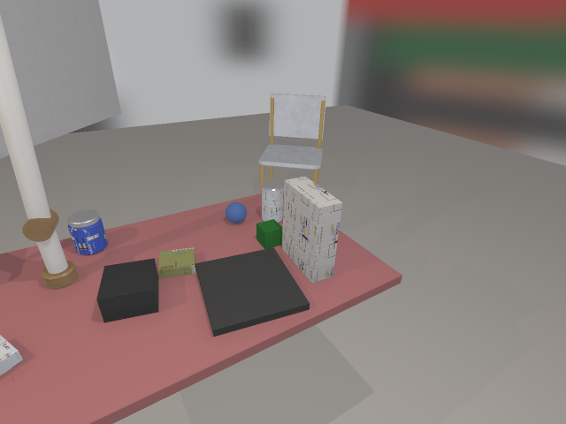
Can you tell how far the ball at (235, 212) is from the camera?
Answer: 0.999 m
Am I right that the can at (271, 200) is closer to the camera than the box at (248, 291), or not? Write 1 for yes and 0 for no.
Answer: 0
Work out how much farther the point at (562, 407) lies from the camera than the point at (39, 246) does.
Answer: 0.579 m
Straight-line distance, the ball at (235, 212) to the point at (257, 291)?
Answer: 0.324 m
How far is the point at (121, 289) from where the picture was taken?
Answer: 0.672 m
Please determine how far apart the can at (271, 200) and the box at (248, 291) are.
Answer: 0.335 m
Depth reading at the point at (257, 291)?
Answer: 0.743 m
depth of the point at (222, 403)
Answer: 1.271 m
